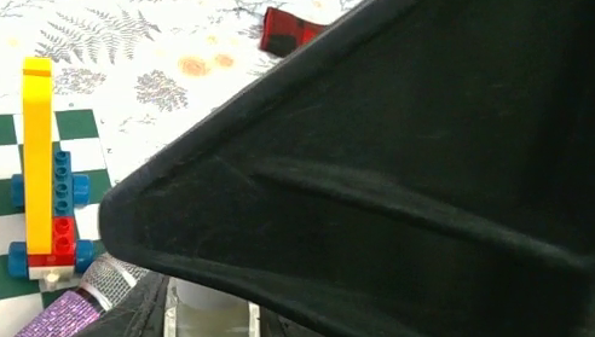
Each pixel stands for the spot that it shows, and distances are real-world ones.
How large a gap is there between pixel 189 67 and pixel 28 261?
30.8 cm

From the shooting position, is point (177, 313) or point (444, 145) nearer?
point (444, 145)

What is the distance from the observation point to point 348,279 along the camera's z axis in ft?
0.287

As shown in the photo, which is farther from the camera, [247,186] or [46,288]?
[46,288]

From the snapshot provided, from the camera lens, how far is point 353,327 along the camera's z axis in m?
0.085

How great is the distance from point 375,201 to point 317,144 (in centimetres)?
1.2

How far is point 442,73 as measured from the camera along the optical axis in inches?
2.93

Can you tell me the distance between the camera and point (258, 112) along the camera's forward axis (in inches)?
3.18

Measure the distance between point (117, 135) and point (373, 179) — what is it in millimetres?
447

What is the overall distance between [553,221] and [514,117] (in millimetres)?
15

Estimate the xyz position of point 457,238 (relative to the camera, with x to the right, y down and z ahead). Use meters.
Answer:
(0.023, 0.010, 0.079)

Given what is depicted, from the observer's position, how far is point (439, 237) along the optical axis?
0.265 ft

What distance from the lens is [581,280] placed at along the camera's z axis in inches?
2.84

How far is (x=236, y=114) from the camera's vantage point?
0.266ft

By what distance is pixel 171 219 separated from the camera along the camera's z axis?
0.088 metres

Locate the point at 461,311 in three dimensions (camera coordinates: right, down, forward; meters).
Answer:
(0.025, 0.022, 0.084)

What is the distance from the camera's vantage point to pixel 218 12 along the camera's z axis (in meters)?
0.668

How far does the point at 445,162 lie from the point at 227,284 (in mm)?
40

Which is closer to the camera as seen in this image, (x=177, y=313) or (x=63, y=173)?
(x=177, y=313)

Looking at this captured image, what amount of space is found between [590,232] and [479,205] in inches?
0.54

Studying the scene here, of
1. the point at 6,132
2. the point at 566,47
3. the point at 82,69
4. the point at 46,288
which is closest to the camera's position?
the point at 566,47

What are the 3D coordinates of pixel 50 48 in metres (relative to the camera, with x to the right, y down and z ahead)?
(-0.261, -0.127, 0.526)

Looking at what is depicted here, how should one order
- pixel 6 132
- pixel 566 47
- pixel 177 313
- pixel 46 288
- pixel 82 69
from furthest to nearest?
1. pixel 82 69
2. pixel 6 132
3. pixel 46 288
4. pixel 177 313
5. pixel 566 47
